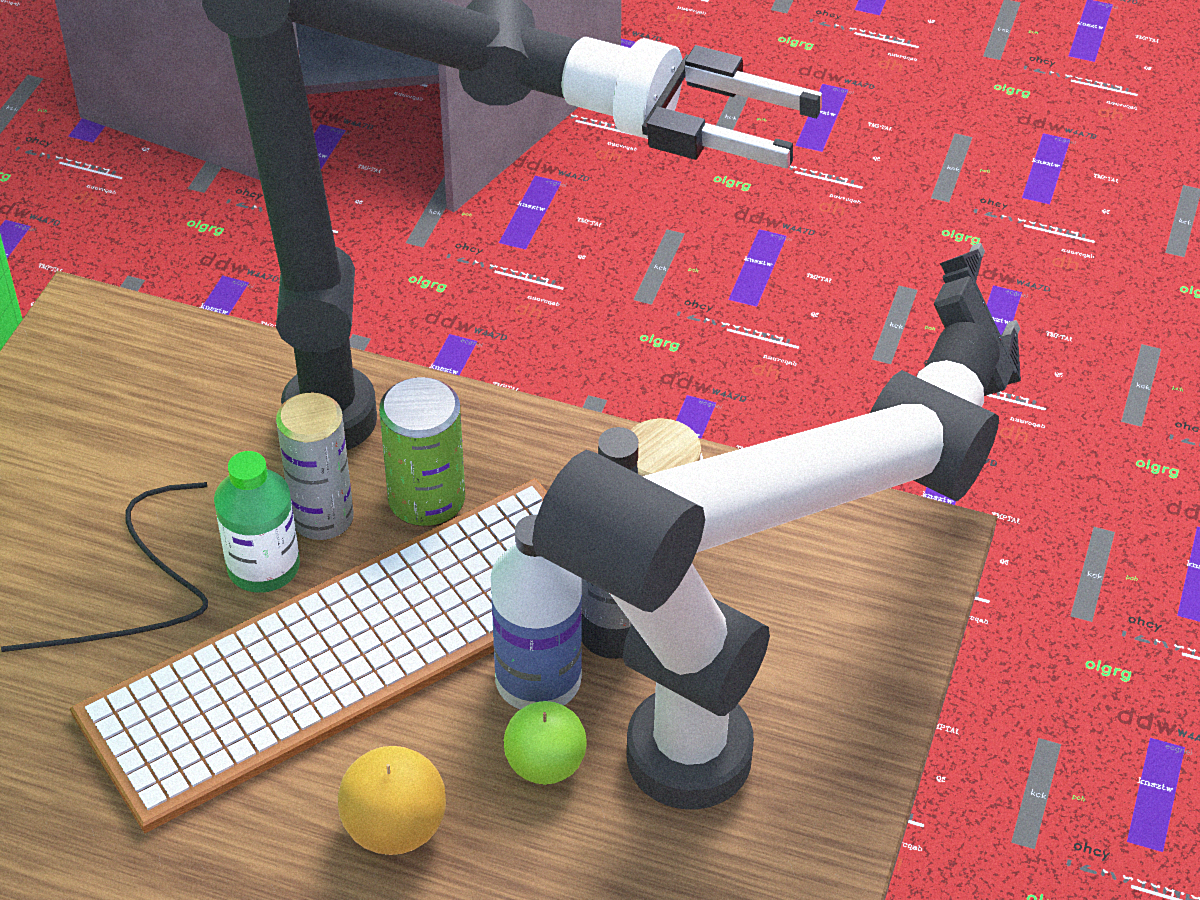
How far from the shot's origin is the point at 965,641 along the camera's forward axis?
2885 mm

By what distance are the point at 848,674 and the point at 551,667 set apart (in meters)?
0.25

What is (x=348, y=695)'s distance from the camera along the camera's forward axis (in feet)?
5.90

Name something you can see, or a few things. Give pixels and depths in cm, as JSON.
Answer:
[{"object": "bottle", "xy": [535, 624], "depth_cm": 172.1}]

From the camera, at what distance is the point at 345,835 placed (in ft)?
5.69

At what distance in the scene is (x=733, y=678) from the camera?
5.383 ft

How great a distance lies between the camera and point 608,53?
5.920 ft

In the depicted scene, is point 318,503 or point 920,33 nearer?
point 318,503

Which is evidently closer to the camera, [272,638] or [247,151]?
[272,638]

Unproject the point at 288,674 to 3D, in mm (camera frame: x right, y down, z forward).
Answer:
(-247, 178, 1810)

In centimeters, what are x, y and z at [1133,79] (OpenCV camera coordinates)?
(84.5, -58.7, 361.2)

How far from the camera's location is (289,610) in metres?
1.85

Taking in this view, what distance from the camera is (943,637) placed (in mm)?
1860

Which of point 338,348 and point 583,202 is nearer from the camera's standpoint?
point 338,348

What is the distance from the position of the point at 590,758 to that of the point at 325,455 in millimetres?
324

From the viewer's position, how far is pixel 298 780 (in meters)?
1.76

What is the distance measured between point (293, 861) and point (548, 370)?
1537mm

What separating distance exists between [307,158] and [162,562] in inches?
14.77
